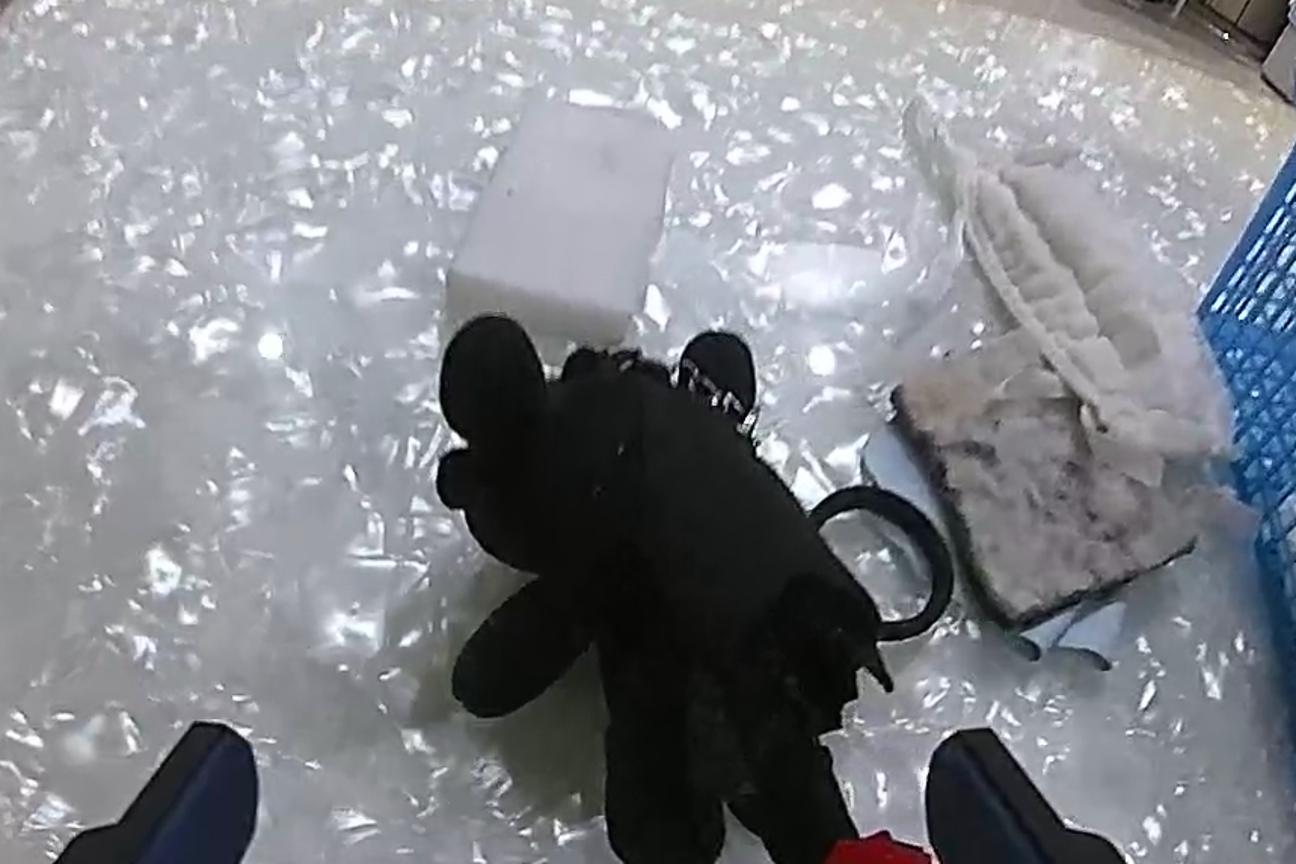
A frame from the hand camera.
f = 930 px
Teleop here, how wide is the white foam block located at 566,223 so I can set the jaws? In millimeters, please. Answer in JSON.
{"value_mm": 61}

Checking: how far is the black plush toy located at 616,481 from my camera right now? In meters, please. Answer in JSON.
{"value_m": 0.205}

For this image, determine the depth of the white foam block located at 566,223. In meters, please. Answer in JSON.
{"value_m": 0.292}

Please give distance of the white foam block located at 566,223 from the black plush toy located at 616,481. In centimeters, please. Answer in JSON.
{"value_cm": 12.1}

